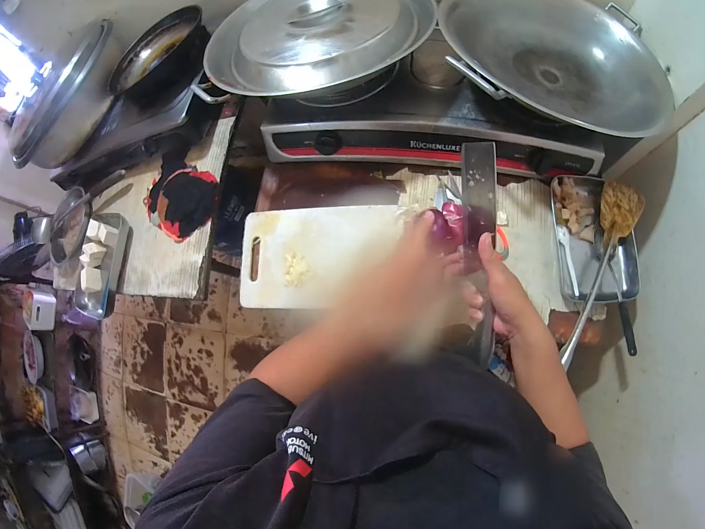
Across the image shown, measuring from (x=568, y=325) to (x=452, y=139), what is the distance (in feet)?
1.392

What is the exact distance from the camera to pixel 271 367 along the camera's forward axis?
13.28 inches

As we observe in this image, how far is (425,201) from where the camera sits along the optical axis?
0.605 m

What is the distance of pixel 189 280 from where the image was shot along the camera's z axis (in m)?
0.603

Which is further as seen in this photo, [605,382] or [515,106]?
[605,382]

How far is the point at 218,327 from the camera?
1440 millimetres

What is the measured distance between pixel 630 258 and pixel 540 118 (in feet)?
1.138

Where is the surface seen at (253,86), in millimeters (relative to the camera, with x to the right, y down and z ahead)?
(-191, -332, 513)

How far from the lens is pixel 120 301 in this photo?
1.681 metres

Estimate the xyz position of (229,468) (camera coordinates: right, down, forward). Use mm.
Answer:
(-88, 133, 173)

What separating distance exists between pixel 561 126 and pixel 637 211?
241 mm

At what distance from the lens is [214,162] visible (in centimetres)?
64.8

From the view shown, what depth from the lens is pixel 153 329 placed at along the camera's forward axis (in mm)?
1579

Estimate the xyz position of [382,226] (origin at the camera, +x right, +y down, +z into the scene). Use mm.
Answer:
(56, -72, 604)

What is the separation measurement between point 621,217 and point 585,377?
487 mm

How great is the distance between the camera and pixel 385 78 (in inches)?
22.88

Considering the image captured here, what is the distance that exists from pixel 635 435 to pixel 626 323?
292 millimetres

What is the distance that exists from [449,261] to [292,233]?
344mm

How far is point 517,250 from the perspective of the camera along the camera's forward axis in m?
0.560
